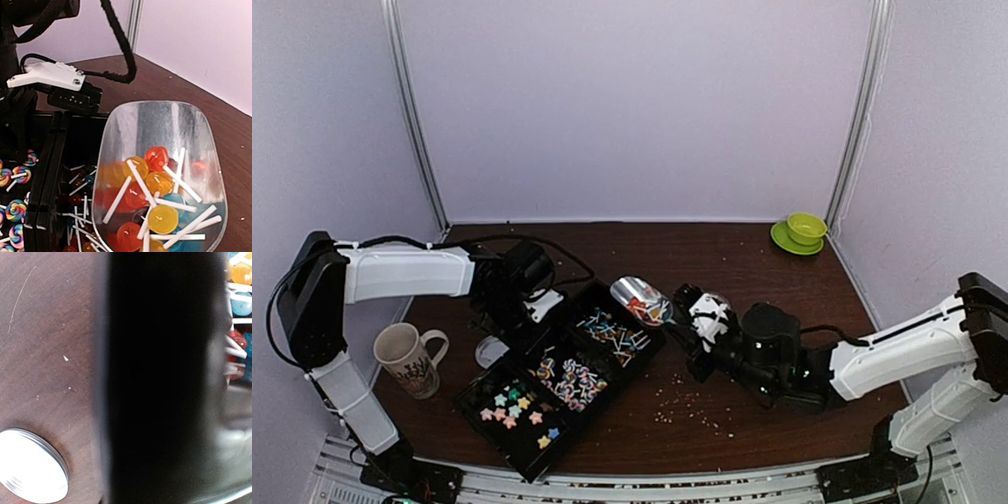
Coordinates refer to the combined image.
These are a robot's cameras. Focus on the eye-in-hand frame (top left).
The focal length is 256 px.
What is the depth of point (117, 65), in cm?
69.0
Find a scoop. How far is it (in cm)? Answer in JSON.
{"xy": [162, 128], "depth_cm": 14.5}
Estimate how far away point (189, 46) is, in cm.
68.0
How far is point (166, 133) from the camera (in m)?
0.14
